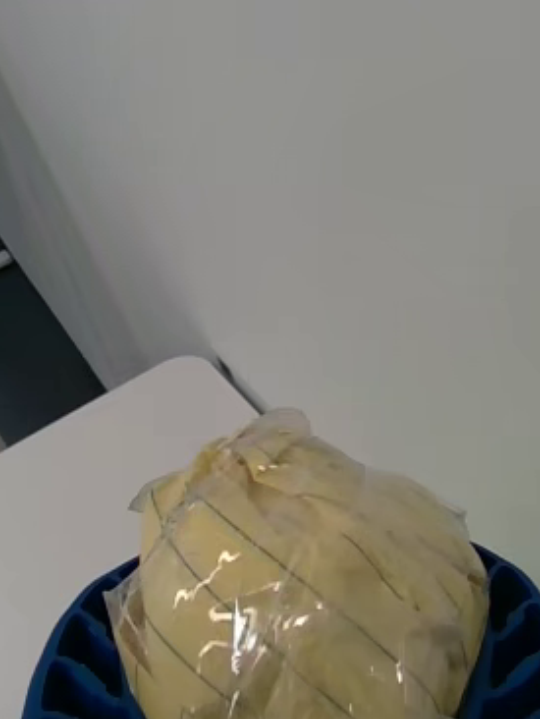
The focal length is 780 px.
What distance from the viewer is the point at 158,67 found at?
546 millimetres

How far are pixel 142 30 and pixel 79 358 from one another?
1714mm

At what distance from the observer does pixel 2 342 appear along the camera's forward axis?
7.642ft

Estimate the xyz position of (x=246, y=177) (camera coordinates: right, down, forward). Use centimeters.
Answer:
(-1.5, -12.1, 50.7)

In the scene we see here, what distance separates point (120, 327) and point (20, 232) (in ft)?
2.753

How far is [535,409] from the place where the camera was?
0.349m

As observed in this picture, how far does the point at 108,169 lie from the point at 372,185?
0.518 meters

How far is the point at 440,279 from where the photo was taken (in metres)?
0.364

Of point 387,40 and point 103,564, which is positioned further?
point 103,564

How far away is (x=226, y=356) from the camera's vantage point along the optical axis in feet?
2.522

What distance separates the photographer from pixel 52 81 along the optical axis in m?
0.855

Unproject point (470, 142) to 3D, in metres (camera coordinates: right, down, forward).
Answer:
(0.078, -0.085, 0.296)

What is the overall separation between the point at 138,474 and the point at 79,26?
396mm

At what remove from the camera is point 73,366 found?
2.182m

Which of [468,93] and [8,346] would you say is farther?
[8,346]

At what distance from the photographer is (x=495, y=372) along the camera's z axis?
1.187 ft

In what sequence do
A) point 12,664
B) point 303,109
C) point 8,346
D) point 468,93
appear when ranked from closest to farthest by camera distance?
point 468,93 → point 303,109 → point 12,664 → point 8,346

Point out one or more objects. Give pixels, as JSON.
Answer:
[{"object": "trash", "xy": [301, 645]}]
